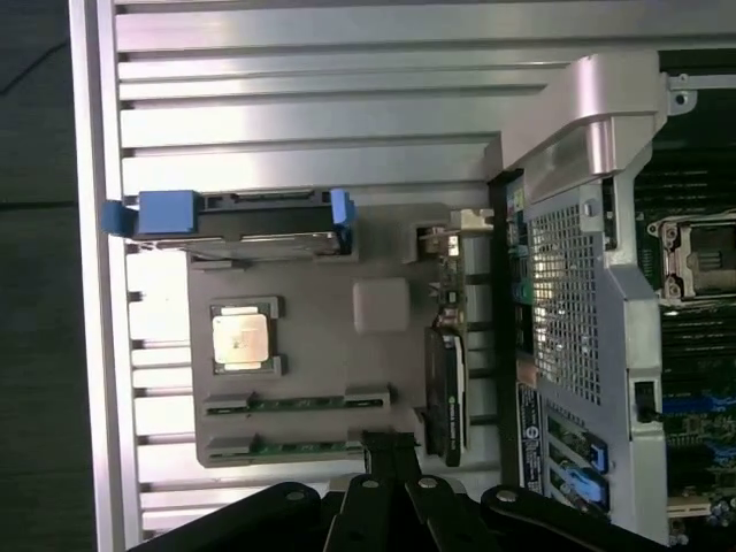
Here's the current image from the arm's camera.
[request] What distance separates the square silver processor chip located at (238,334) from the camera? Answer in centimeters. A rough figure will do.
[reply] 35 centimeters
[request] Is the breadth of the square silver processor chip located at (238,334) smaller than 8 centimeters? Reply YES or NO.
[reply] YES
